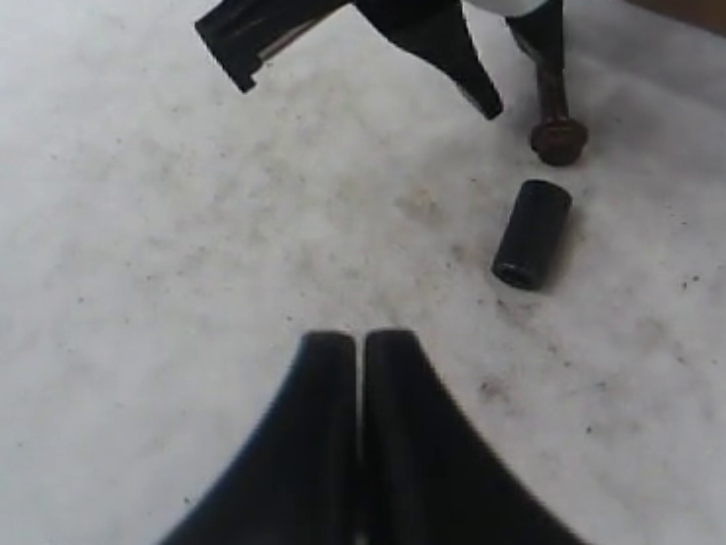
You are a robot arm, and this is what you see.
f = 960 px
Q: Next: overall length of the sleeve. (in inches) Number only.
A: 1.4
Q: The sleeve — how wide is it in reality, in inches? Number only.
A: 0.7
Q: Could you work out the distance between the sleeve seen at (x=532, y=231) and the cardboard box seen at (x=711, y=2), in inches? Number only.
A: 4.2
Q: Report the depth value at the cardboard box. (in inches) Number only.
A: 13.6
